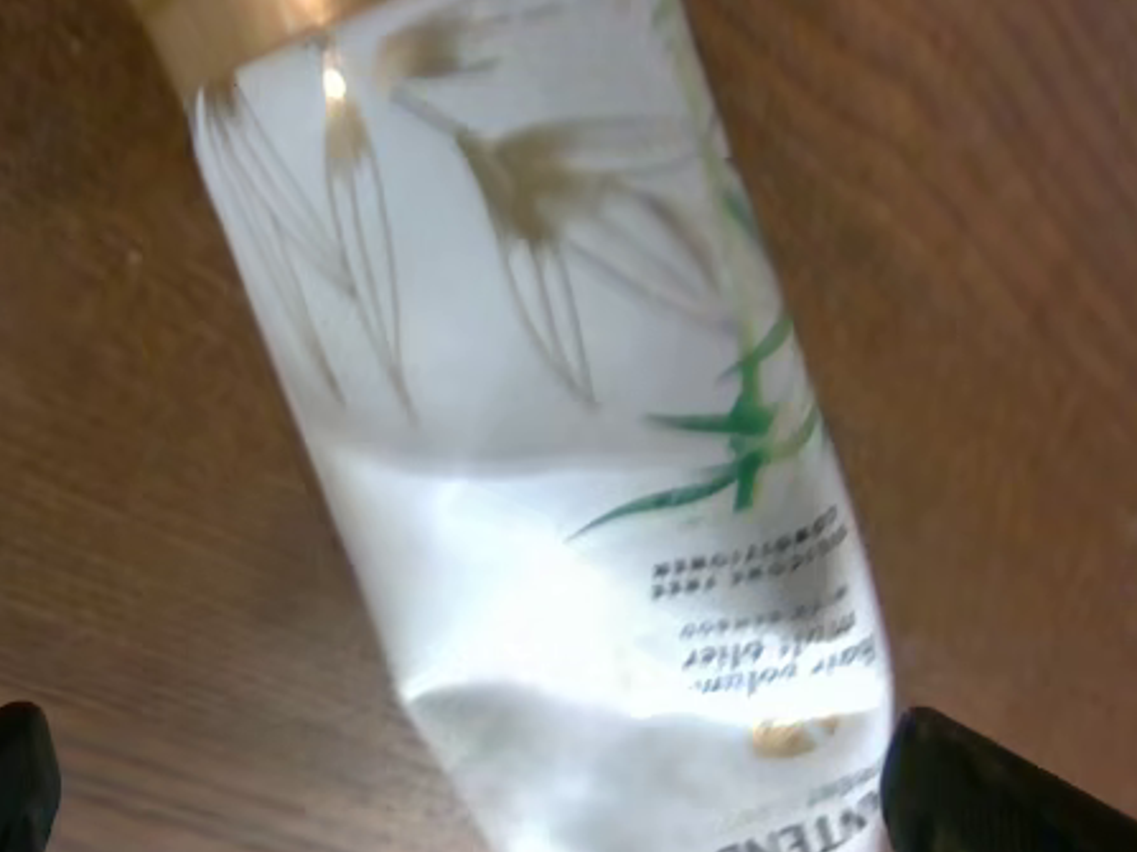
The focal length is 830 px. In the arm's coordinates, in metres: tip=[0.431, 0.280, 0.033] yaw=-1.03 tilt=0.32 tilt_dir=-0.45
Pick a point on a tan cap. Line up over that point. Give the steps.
Tan cap: pixel (217, 31)
Where the gripper would land: (401, 625)
Gap right in the image ≈ -0.021 m
Gap up in the image ≈ 0.083 m
Image right, in the arm's axes = (cos(yaw), sin(yaw)) = (cos(-1.03), sin(-1.03)) = (0.515, -0.857)
Image up, in the arm's axes = (-sin(yaw), cos(yaw)) = (0.857, 0.515)
Move = gap right × image right + gap up × image up = -0.021 × (0.515, -0.857) + 0.083 × (0.857, 0.515) = (0.060, 0.061) m
New position = tip + move = (0.431, 0.280) + (0.060, 0.061) = (0.491, 0.341) m
Length of the move = √(0.060² + 0.061²) = 0.086 m
Already lined up (within 0.02 m)? 0.086 ≥ 0.02, so no
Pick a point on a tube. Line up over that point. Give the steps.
Tube: pixel (482, 202)
Where the gripper would land: (401, 625)
Gap right in the image ≈ 0.010 m
Gap up in the image ≈ 0.062 m
Image right, in the arm's axes = (cos(yaw), sin(yaw)) = (cos(-1.03), sin(-1.03)) = (0.515, -0.857)
Image up, in the arm's axes = (-sin(yaw), cos(yaw)) = (0.857, 0.515)
Move = gap right × image right + gap up × image up = 0.010 × (0.515, -0.857) + 0.062 × (0.857, 0.515) = (0.058, 0.023) m
New position = tip + move = (0.431, 0.280) + (0.058, 0.023) = (0.489, 0.303) m
Length of the move = √(0.058² + 0.023²) = 0.062 m
Already lined up (within 0.02 m)? 0.062 ≥ 0.02, so no
